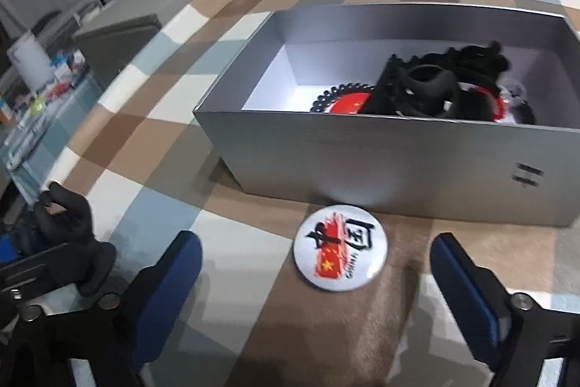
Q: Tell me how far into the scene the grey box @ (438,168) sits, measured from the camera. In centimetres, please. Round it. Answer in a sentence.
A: Relative to the camera, the grey box @ (438,168) sits at a depth of 11 cm.
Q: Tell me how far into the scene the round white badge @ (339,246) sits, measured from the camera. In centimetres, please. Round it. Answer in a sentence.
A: Relative to the camera, the round white badge @ (339,246) sits at a depth of 14 cm.
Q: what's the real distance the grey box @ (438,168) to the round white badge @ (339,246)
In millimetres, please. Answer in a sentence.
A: Going straight from the grey box @ (438,168) to the round white badge @ (339,246) covers 56 mm.
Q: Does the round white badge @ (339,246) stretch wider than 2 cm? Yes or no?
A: yes
